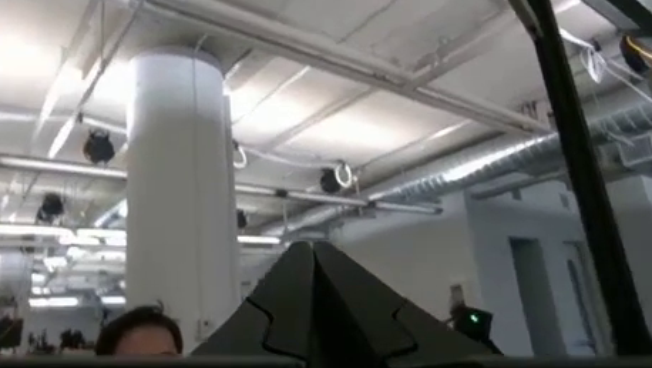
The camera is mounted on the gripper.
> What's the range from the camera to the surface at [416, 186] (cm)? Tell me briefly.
The range from the camera to the surface at [416, 186] is 575.0 centimeters.
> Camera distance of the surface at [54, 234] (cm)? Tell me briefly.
The surface at [54, 234] lies at roughly 521.8 centimeters from the camera.
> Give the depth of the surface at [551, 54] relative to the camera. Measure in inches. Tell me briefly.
Relative to the camera, the surface at [551, 54] sits at a depth of 33.3 inches.
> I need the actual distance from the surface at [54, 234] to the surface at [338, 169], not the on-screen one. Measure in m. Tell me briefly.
Going straight from the surface at [54, 234] to the surface at [338, 169] covers 3.515 meters.
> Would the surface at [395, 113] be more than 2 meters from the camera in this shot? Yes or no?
yes
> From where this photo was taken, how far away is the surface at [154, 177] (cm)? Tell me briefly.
The surface at [154, 177] lies at roughly 300.7 centimeters from the camera.
